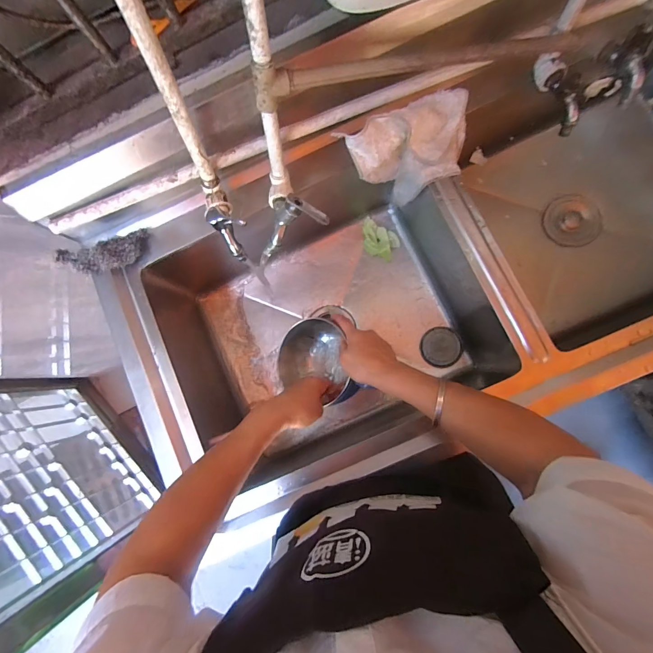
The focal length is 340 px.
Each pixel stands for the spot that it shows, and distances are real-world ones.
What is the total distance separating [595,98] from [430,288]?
1.596 ft

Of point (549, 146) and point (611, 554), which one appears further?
point (549, 146)

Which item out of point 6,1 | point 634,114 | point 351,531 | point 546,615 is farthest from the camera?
point 634,114

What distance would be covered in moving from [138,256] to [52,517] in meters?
0.778

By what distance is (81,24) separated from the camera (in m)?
0.423

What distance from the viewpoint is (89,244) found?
1.931 ft

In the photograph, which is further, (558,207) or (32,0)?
(558,207)

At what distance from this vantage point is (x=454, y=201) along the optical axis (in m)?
0.542

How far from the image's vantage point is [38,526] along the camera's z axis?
2.741 feet

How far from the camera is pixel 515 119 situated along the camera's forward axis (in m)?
0.628

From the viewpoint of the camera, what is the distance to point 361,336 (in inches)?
19.98

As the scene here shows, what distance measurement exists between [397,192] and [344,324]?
0.941 ft

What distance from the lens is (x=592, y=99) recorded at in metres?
0.685

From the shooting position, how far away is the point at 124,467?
3.905 feet

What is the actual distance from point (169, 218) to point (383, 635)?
627 millimetres

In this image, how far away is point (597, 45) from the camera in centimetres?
49.0

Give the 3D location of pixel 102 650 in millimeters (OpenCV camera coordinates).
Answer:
(-149, 216, 227)

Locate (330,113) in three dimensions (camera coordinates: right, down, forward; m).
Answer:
(0.006, -0.320, 0.514)

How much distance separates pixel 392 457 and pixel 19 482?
971 mm

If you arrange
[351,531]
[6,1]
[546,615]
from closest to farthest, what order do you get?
[546,615], [351,531], [6,1]

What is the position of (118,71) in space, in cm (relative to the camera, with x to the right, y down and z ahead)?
(-29.4, -36.1, 48.4)

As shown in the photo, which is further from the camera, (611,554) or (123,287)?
(123,287)

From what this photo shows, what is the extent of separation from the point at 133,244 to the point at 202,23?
1.108ft
